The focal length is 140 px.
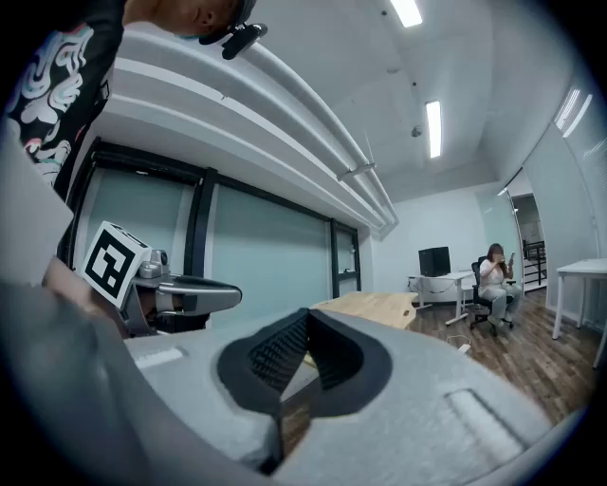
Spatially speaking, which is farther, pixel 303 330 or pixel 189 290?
pixel 189 290

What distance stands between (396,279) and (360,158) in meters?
3.06

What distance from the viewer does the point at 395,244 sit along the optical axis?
327.6 centimetres

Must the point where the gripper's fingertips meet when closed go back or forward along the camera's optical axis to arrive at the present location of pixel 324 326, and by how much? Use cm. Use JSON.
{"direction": "back", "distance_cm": 2.3}

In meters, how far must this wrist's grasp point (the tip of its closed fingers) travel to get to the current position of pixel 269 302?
1.34

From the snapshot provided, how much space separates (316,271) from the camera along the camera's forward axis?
73.69 inches

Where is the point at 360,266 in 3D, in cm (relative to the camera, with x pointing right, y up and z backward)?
(108.8, -54.1, -276.7)

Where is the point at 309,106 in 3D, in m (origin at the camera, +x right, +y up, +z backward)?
(0.017, 0.834, -0.711)

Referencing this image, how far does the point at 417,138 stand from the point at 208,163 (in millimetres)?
3626

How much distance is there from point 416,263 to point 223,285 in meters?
3.82

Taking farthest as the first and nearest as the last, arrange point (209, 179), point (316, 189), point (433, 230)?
point (433, 230) > point (316, 189) > point (209, 179)

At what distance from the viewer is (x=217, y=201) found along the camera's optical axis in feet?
3.36

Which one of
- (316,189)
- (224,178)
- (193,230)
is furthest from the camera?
(316,189)

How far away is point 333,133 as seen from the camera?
913mm

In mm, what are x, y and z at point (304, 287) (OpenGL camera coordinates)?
(-24, -571, -1668)

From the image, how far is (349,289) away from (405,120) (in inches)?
130.75

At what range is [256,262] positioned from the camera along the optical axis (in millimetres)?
1238

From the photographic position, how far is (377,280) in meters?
2.95

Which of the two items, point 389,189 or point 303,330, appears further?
point 389,189

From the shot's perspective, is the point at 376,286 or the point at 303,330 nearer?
the point at 303,330

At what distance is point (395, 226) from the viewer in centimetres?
334.9

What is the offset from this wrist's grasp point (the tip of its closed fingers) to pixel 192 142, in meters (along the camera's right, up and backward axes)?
(-0.699, 0.647, -0.534)

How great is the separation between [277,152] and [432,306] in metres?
3.99

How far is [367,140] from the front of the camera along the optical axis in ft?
7.86

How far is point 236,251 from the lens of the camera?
1.11 m

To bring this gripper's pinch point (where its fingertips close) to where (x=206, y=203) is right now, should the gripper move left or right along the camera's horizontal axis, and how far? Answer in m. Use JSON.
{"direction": "left", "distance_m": 0.695}

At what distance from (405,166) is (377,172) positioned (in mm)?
761
